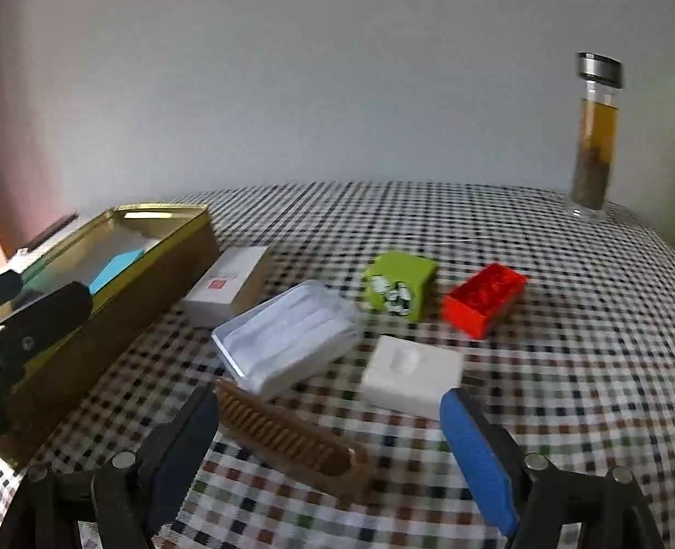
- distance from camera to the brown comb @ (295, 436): 5.4 in
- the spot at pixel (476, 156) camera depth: 16.9 in
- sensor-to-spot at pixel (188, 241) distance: 10.8 in
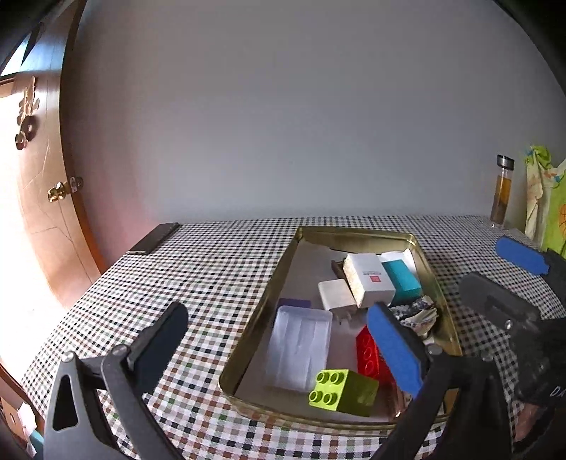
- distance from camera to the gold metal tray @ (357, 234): 13.2 in
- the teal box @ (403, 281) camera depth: 9.0 in
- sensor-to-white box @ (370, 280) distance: 8.9 in
